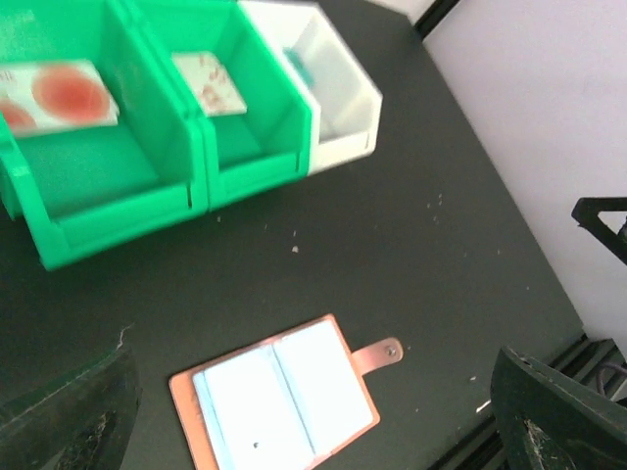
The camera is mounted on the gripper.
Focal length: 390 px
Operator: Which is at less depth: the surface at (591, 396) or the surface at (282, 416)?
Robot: surface at (591, 396)
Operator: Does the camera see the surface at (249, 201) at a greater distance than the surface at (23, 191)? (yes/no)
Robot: yes
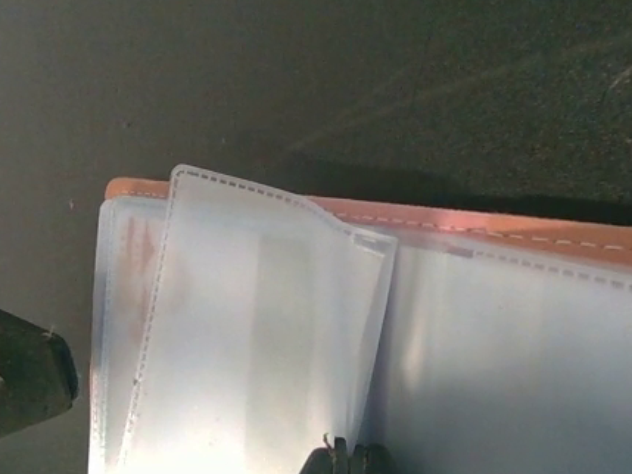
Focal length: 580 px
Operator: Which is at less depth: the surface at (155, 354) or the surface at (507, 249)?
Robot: surface at (507, 249)
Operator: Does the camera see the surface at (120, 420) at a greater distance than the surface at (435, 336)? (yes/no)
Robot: yes
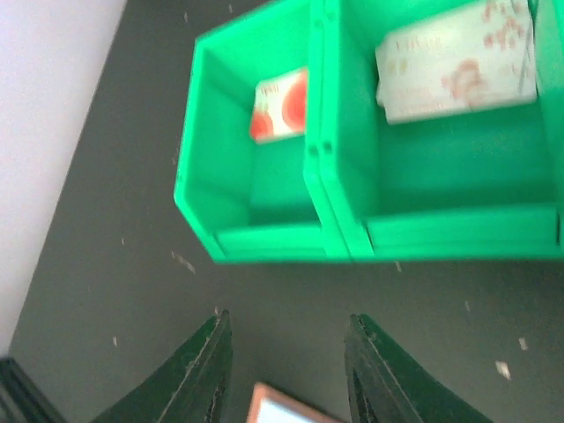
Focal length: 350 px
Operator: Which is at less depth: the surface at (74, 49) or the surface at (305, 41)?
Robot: surface at (305, 41)
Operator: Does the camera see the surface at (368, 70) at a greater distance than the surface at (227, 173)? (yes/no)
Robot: no
